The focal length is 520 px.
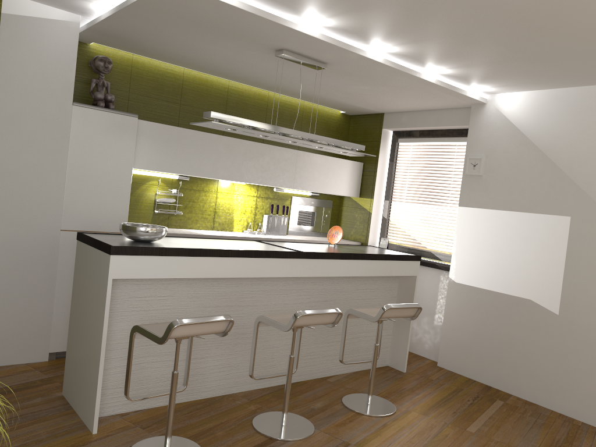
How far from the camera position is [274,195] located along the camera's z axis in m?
5.99

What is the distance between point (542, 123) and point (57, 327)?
177 inches

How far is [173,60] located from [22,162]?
165cm

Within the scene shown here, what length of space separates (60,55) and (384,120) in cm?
362

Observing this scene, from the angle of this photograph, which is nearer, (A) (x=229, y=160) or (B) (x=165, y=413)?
(B) (x=165, y=413)

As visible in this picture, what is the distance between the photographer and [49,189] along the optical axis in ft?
13.2

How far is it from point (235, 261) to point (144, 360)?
891 mm

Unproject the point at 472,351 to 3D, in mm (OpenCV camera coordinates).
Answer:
(1690, 1240, 4987)

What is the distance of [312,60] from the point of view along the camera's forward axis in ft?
13.7

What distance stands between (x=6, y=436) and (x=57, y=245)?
1.59 meters

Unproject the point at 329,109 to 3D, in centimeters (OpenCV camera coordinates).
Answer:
(39, -141, 637)

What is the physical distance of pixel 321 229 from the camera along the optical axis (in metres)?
6.49

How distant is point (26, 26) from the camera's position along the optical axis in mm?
3799

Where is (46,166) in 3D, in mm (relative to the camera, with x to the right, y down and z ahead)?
(-1946, -443, 3990)

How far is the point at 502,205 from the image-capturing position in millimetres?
4847

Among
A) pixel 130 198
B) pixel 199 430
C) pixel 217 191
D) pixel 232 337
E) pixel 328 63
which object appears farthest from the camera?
pixel 217 191

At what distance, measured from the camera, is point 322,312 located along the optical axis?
3251 millimetres

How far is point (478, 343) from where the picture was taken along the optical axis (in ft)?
16.2

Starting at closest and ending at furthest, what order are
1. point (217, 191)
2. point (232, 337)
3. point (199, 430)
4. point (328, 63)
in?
point (199, 430)
point (232, 337)
point (328, 63)
point (217, 191)

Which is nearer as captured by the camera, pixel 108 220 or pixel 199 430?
pixel 199 430

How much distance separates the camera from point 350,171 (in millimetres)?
6249

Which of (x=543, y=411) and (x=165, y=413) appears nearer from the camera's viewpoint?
(x=165, y=413)

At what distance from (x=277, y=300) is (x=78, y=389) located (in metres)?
1.55
